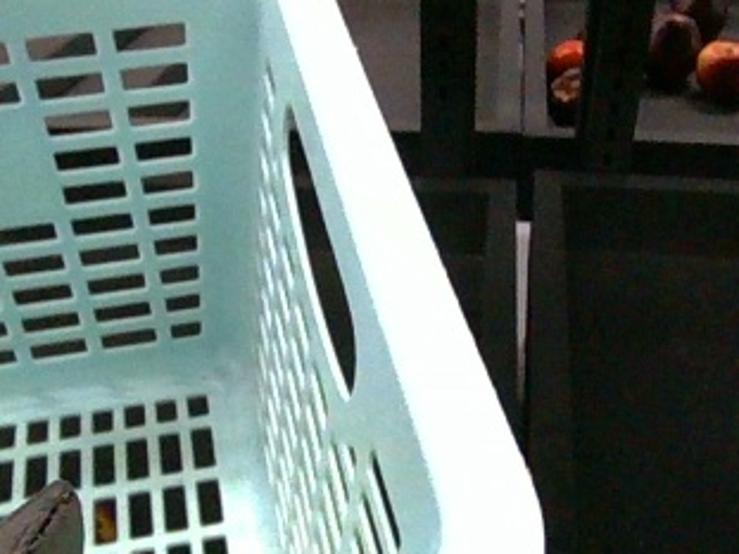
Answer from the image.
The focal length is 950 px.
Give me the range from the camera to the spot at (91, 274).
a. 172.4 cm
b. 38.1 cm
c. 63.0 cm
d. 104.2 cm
b. 38.1 cm

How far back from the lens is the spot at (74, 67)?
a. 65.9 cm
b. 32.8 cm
b. 32.8 cm

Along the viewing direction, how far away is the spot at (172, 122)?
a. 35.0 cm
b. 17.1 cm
a. 35.0 cm

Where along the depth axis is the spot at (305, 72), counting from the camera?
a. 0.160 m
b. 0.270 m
b. 0.270 m

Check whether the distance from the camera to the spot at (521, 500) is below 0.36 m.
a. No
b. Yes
b. Yes

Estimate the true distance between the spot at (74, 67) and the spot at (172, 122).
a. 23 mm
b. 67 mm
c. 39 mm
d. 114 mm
c. 39 mm

